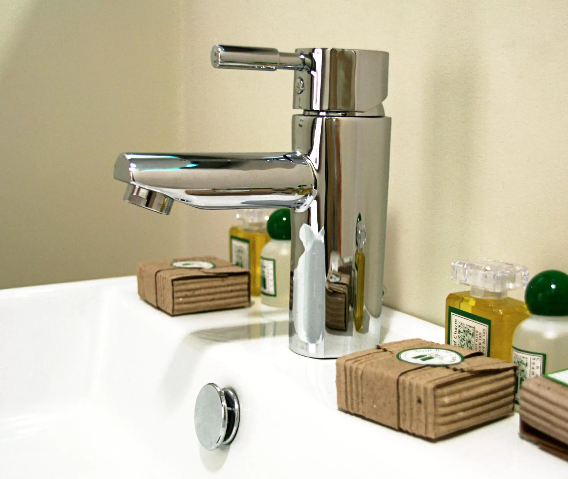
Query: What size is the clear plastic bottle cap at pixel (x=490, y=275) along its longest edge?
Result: Based on the photo, the length of the clear plastic bottle cap at pixel (x=490, y=275) is estimated at 3.8 centimeters.
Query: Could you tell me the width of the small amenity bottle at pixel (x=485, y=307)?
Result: A grasp on the small amenity bottle at pixel (x=485, y=307) requires a jaw opening of about 4.1 centimeters.
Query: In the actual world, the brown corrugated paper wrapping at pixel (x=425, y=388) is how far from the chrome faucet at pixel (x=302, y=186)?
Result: The distance separating the brown corrugated paper wrapping at pixel (x=425, y=388) and the chrome faucet at pixel (x=302, y=186) is roughly 13.5 centimeters.
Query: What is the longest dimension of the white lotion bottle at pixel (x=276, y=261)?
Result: Measured end to end, the white lotion bottle at pixel (x=276, y=261) is approximately 6.0 centimeters.
